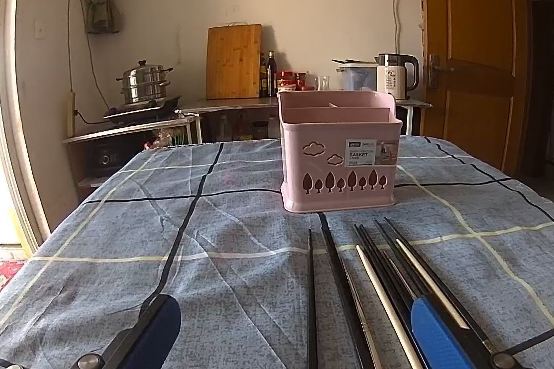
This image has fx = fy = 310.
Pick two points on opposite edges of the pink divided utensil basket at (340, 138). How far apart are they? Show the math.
Real size ≈ 14.3 cm
Opposite edges: (282, 152), (398, 148)
Size in pixels = √((398 - 282)² + (152 - 148)²) = 116 px
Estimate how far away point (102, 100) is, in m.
1.507
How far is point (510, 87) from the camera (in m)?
1.405
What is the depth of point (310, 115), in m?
0.374
